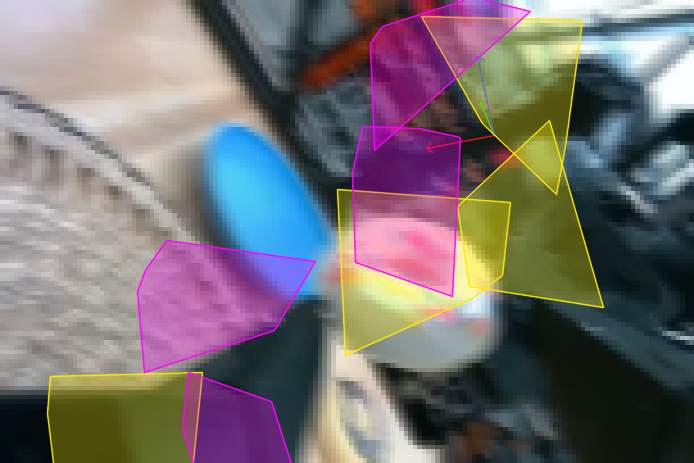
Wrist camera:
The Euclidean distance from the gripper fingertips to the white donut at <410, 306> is 1.1 centimetres.
